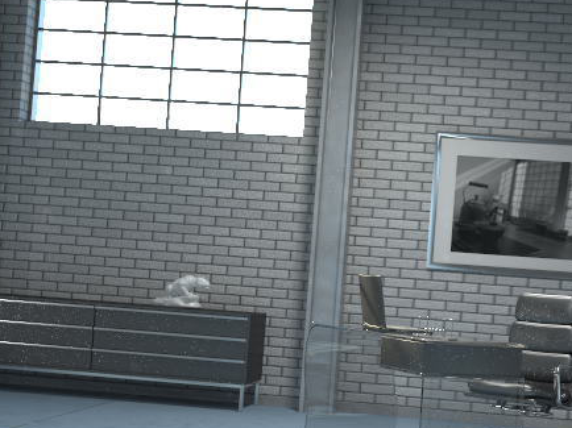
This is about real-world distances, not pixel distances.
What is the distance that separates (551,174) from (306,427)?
117 inches

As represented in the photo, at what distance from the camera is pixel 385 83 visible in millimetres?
8665

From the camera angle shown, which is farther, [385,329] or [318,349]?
[318,349]

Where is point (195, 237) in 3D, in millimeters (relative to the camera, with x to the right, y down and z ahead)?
(-667, 180, 8871)

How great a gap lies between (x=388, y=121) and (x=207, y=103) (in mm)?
1438

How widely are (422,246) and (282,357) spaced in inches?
52.1

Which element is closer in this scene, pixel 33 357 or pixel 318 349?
pixel 318 349

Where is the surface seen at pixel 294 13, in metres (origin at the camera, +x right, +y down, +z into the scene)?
(0.07, -1.53, 9.04)

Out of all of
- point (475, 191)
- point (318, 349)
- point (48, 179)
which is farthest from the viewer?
point (48, 179)

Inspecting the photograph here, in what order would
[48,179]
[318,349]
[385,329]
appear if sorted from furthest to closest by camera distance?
[48,179], [318,349], [385,329]

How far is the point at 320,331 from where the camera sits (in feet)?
21.7

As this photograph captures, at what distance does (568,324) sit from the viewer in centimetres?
672

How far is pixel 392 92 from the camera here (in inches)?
341

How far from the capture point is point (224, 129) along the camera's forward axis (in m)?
9.09

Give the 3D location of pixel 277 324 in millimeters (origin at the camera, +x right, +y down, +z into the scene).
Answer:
(-60, 822, 8703)

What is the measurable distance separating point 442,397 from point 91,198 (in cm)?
434

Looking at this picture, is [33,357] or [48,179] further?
[48,179]

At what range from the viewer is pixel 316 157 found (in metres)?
8.73

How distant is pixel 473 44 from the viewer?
28.0 ft

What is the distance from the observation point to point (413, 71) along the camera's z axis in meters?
8.63

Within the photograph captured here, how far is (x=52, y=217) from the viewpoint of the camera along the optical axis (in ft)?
29.9

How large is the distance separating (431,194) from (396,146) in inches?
17.5

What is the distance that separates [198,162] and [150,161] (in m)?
0.37
